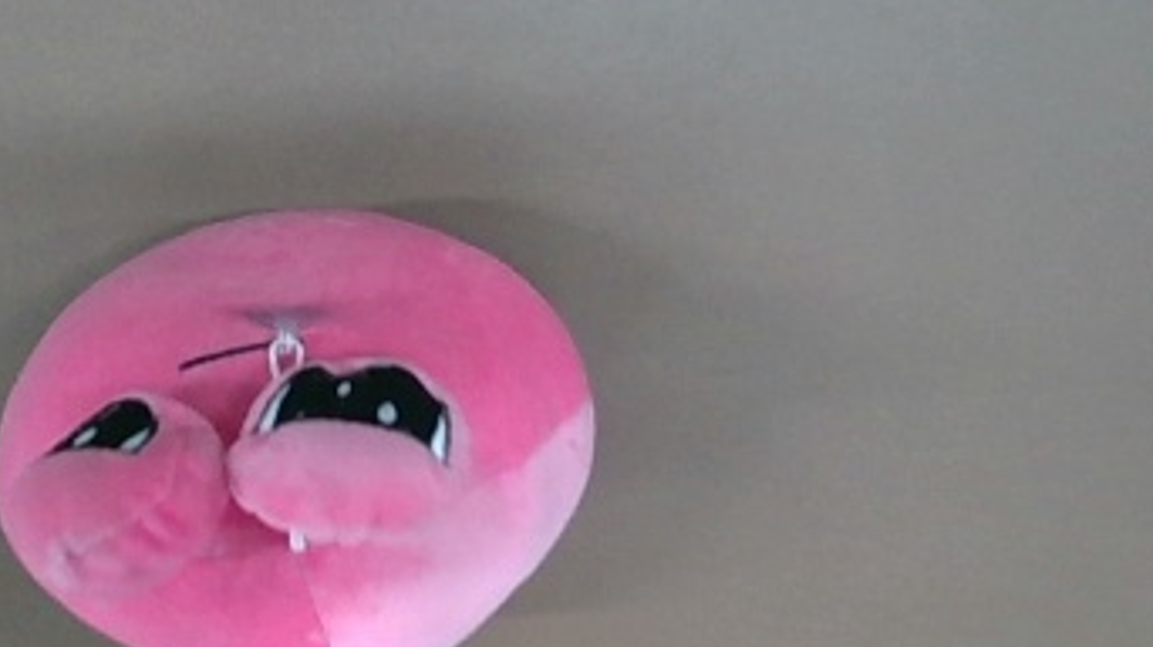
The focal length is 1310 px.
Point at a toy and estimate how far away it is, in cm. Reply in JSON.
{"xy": [294, 443], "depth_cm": 31.2}
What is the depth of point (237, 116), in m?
0.460
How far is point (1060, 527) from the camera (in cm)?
51.8
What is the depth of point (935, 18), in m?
0.457
